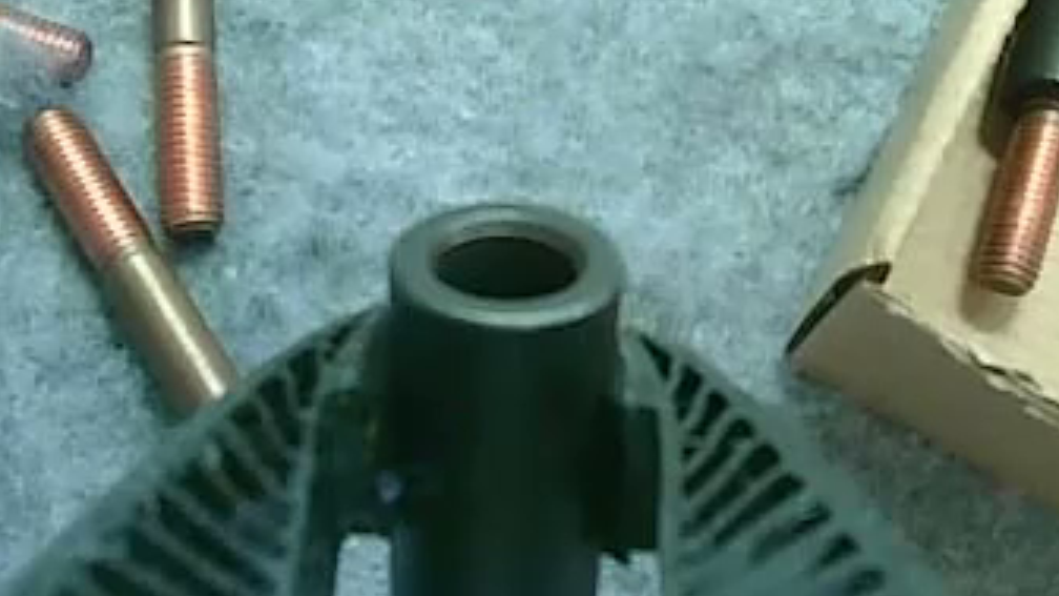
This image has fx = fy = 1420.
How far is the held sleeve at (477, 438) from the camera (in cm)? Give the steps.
True size: about 2.0 cm
Edges: (377, 448), (622, 425)
Size in pixels = sqrt((622 - 377)^2 + (448 - 425)^2) = 246 px
Distance from the camera = focal length * true size / size in pixels = 1420 * 2.0 / 246 = 11.5 cm
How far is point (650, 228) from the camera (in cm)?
22.5
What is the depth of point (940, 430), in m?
0.205
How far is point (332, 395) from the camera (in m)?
0.112
